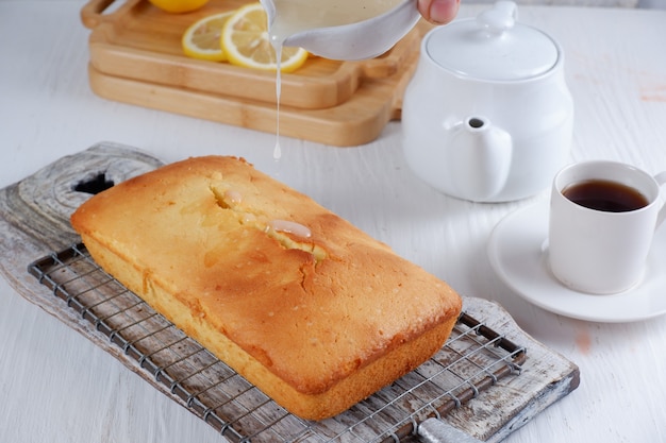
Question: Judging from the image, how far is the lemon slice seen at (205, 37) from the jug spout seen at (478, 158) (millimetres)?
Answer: around 294mm

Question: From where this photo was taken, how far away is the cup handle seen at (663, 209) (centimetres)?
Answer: around 86.6cm

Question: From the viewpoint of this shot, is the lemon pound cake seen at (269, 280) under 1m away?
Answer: yes

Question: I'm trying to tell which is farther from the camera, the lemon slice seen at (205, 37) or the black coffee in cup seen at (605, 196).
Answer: the lemon slice

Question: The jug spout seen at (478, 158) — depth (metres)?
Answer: around 0.907m

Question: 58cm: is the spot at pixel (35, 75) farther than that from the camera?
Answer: yes

